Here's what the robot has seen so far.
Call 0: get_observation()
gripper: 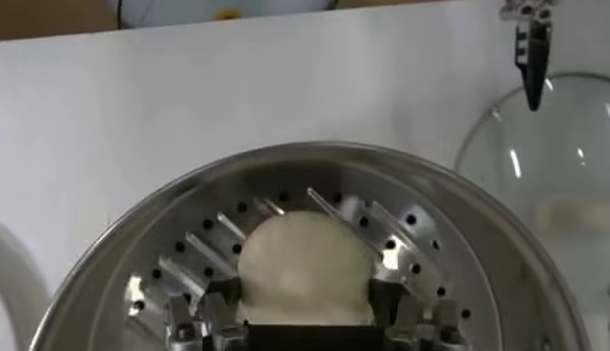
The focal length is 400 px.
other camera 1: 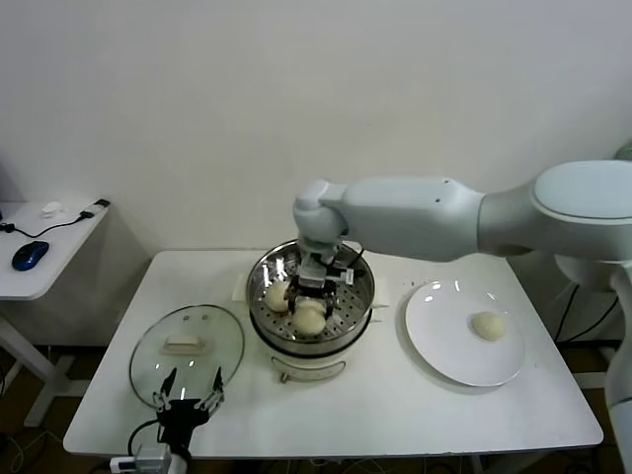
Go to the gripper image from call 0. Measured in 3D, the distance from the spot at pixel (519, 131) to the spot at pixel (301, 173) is 0.297 meters.
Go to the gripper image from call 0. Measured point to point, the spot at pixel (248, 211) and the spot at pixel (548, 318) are 0.186 meters apart.
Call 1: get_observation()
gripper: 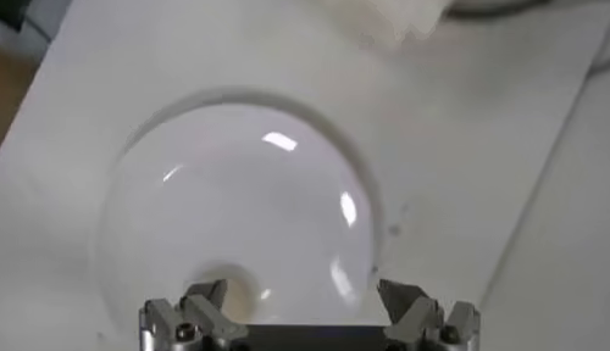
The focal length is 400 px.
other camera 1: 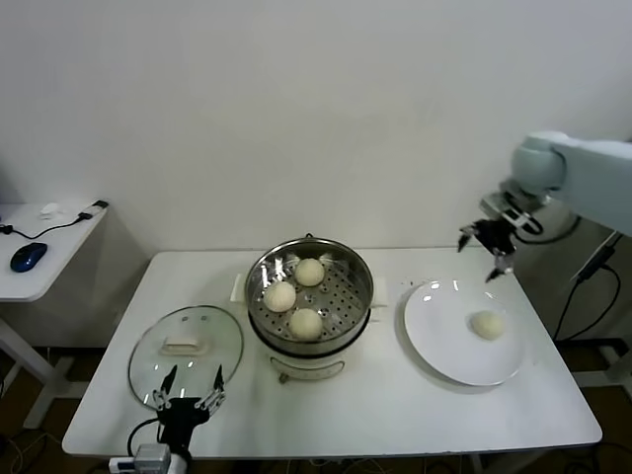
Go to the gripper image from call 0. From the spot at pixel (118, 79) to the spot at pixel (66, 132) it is 0.072 meters.
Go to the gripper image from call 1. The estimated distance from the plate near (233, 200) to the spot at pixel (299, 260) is 0.106 meters.
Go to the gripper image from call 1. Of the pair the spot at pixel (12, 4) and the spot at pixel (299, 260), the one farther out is the spot at pixel (12, 4).
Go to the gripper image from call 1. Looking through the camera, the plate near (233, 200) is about 0.457 meters away.
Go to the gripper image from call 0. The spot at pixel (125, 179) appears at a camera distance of 0.383 meters.
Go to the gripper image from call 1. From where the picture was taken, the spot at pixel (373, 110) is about 0.492 meters away.
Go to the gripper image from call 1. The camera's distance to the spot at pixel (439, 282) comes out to 0.514 meters.
